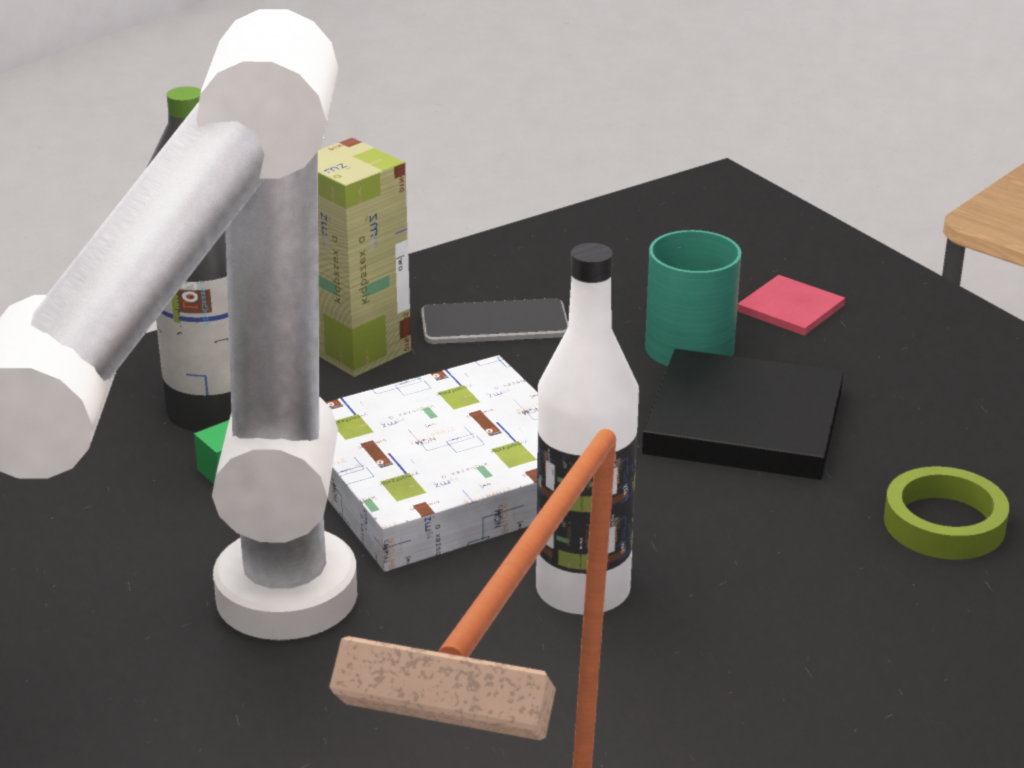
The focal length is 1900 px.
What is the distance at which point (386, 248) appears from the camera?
1.766 metres

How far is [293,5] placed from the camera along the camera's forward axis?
15.784 ft

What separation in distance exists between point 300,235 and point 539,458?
0.879 feet

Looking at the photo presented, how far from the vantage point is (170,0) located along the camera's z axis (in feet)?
15.585

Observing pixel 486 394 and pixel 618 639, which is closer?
pixel 618 639

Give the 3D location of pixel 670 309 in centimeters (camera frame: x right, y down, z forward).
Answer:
(14.9, -7.0, 178.8)

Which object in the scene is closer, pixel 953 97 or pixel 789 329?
pixel 789 329

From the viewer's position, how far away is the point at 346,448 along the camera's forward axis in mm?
1619

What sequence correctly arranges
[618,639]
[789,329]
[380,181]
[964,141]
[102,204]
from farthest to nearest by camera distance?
1. [964,141]
2. [102,204]
3. [789,329]
4. [380,181]
5. [618,639]

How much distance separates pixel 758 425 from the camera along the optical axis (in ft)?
5.532

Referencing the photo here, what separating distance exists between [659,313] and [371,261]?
0.277 m

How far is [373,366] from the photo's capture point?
1.815 m

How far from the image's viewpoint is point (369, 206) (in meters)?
1.729

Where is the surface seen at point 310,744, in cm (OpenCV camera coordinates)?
(-14.5, 26.0, 137.0)

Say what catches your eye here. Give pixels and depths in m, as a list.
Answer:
- mug [692, 296]: 1.773 m

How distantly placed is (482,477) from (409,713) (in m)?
0.780

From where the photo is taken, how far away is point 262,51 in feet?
4.070

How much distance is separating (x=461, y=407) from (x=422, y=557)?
17.2cm
